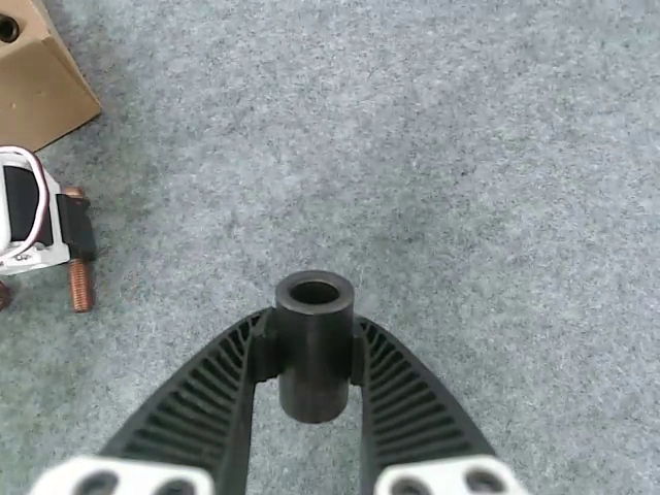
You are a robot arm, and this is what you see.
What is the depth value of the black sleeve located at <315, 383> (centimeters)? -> That's 12.4 centimeters.
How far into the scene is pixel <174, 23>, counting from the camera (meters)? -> I'd say 0.333 meters.
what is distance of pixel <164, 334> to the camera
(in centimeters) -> The depth is 25.8 centimeters.
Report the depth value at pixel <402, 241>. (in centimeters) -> Approximately 27.2 centimeters.
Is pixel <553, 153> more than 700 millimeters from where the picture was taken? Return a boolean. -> false
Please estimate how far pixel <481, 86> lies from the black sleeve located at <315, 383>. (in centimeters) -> Approximately 25.1 centimeters.
